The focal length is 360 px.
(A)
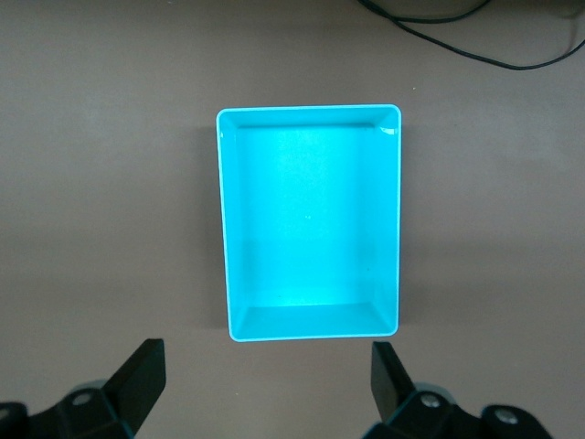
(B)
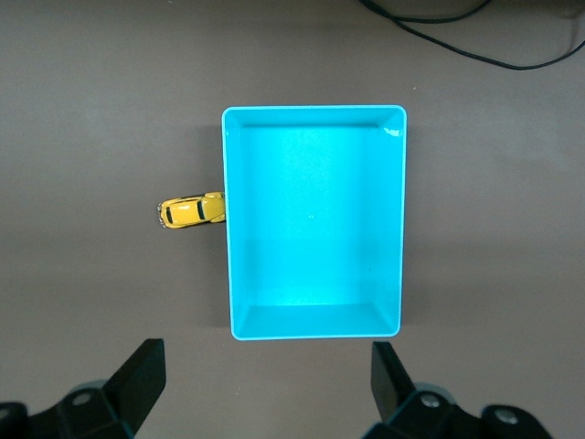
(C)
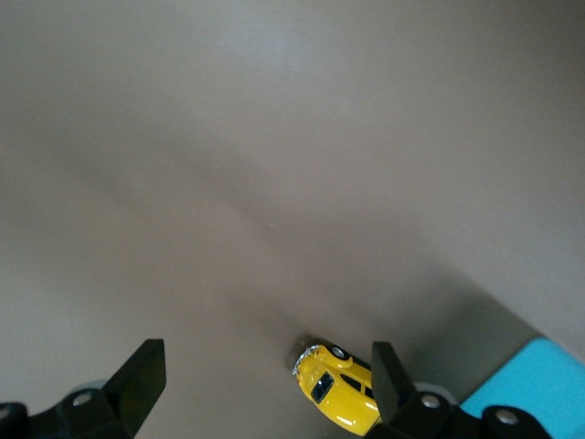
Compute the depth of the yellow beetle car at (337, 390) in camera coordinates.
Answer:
~265 mm
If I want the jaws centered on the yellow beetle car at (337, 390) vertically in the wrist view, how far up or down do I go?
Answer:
down: 80 mm
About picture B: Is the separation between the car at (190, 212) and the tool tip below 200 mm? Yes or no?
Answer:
no
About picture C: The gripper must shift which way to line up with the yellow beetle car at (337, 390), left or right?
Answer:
right
